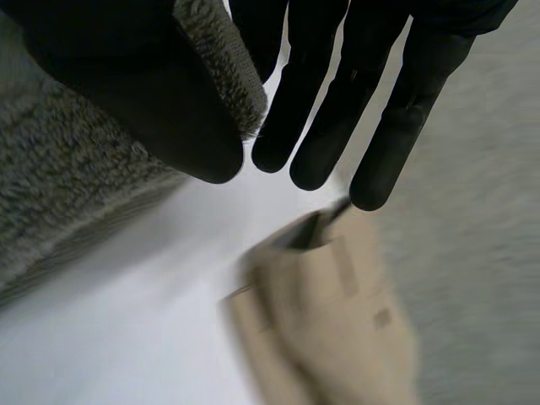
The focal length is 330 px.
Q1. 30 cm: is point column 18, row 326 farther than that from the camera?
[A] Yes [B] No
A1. B

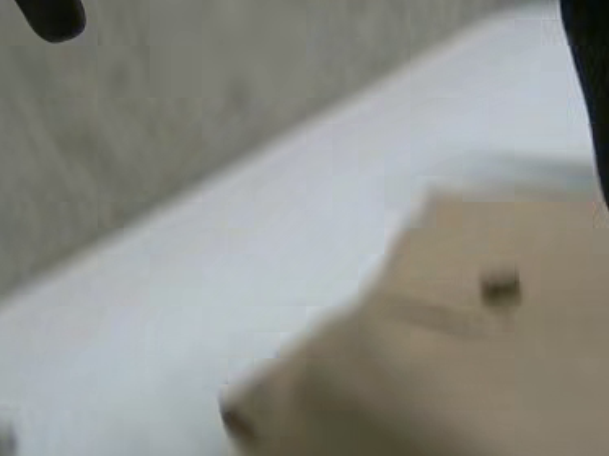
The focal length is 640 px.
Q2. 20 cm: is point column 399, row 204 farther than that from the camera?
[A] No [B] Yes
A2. B

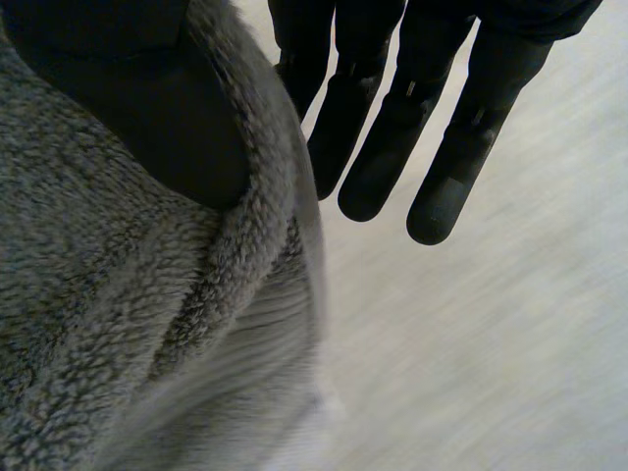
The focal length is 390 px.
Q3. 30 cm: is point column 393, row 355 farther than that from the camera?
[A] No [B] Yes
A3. B

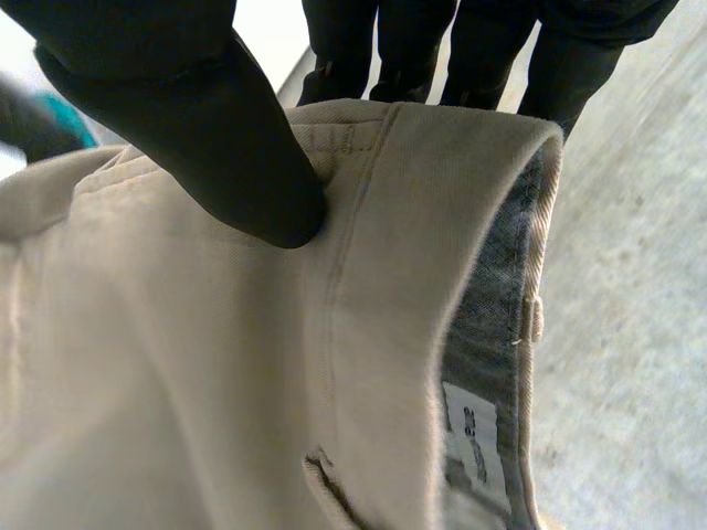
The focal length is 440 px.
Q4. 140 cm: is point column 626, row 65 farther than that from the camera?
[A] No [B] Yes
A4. A

